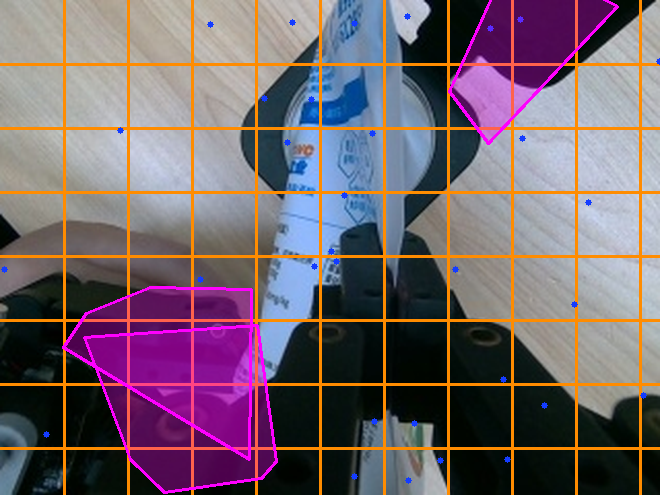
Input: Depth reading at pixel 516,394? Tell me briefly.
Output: Estimated at 5.9 cm.
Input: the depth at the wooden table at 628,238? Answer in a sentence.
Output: Its depth is about 23.4 cm.
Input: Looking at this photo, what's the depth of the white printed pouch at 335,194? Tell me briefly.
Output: Close to 12.2 cm.
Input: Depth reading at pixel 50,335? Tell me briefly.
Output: Close to 13.4 cm.
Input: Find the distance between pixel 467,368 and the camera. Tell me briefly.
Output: About 6.4 cm.
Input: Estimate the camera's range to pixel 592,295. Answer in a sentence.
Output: It's about 23.8 cm away.
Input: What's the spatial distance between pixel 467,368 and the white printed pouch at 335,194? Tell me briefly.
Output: Roughly 6.8 cm in a straight line.
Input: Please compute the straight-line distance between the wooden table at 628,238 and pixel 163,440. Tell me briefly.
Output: Just about 25.6 cm.
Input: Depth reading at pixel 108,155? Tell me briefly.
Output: 26.4 cm or so.
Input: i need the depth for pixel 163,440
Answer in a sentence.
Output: That's 5.3 cm.
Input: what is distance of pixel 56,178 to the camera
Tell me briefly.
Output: Close to 26.8 cm.
